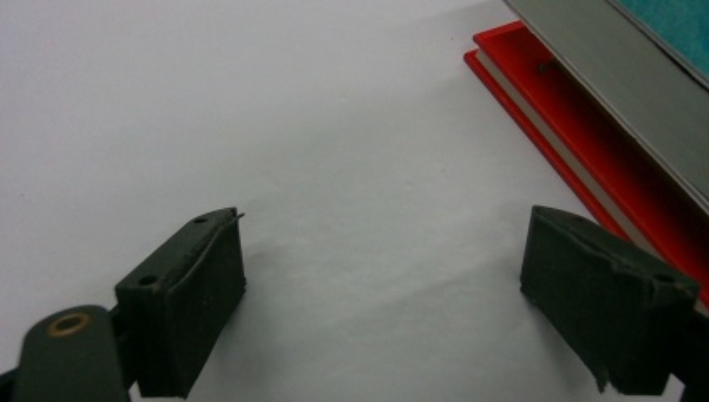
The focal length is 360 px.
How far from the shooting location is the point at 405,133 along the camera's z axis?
12.4 centimetres

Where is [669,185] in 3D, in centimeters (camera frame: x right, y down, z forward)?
(9.0, -0.4, 10.2)

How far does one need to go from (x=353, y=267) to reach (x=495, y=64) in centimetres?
8.5

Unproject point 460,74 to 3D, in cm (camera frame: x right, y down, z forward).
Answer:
(4.1, -4.7, 13.6)

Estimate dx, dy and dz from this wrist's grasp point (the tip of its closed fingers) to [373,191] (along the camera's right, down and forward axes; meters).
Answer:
(-0.004, -0.009, 0.001)

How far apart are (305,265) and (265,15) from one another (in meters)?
0.109

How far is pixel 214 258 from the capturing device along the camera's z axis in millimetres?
74

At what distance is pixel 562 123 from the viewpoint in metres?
0.111

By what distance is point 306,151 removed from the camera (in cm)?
12.0

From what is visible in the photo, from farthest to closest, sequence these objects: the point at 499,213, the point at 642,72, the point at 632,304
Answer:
1. the point at 499,213
2. the point at 642,72
3. the point at 632,304

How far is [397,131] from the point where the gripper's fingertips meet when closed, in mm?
33

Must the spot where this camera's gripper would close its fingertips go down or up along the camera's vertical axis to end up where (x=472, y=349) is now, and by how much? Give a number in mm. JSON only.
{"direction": "down", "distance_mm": 32}

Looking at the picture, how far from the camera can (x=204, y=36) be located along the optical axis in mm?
145

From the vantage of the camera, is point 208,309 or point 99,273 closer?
point 208,309

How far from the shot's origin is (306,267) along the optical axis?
0.103 meters

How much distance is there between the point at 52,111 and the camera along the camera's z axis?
12.6cm

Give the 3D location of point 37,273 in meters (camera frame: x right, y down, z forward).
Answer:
(-0.088, 0.021, 0.101)

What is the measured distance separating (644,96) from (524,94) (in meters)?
0.037

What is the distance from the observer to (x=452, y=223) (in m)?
0.109

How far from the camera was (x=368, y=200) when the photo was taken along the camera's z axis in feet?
0.370

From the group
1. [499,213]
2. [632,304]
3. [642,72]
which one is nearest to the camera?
[632,304]

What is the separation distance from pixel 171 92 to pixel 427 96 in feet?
0.306

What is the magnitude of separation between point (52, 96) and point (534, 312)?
0.174 metres

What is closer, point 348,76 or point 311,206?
point 311,206

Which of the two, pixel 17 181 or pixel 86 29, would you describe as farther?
pixel 86 29

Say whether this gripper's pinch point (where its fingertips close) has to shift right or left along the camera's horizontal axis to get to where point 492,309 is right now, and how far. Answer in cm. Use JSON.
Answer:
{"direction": "right", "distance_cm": 2.7}

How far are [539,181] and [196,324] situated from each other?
10.5 centimetres
